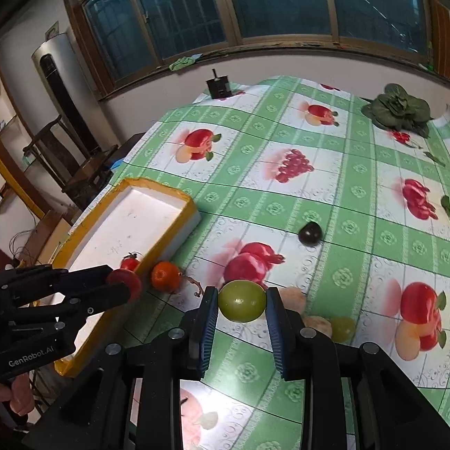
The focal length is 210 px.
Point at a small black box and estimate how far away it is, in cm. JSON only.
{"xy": [217, 87], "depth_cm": 44.5}
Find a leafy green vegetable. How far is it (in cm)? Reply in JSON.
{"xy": [397, 109], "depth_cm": 30.7}
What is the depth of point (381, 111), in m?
0.333
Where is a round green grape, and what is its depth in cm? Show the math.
Location: (241, 300)
Edge pixels: (241, 280), (241, 323)
Size in the image = 323 - 280 = 43 px
Physical size ≈ 2.4 cm
Depth = focal length × physical size / size in the image = 210 × 2.4 / 43 = 11.7 cm
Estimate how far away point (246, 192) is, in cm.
30.6
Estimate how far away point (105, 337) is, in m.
0.193
